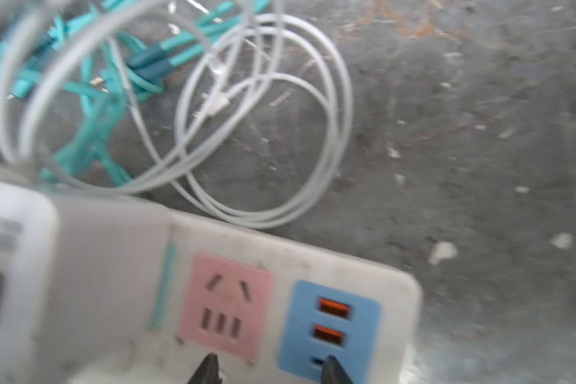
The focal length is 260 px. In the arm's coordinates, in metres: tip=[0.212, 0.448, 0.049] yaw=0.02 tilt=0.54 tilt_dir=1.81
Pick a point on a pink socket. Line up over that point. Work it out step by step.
Pink socket: at (225, 304)
Going straight down, the gripper lands at: (271, 358)
Error right in the picture ≈ -0.018 m
Error up in the picture ≈ 0.019 m
Picture right, in the arm's axes = (cos(yaw), sin(yaw)) = (cos(0.02), sin(0.02)) = (1.000, 0.020)
Picture up, in the arm's axes = (-sin(yaw), cos(yaw)) = (-0.020, 1.000)
Move = error right × picture right + error up × picture up = -0.018 × (1.000, 0.020) + 0.019 × (-0.020, 1.000) = (-0.018, 0.019) m
New position = tip + move = (0.212, 0.448) + (-0.018, 0.019) = (0.194, 0.467) m
Distance to move = √((-0.018)² + 0.019²) = 0.026 m
Already lined up (within 0.02 m)? 0.026 ≥ 0.02, so no
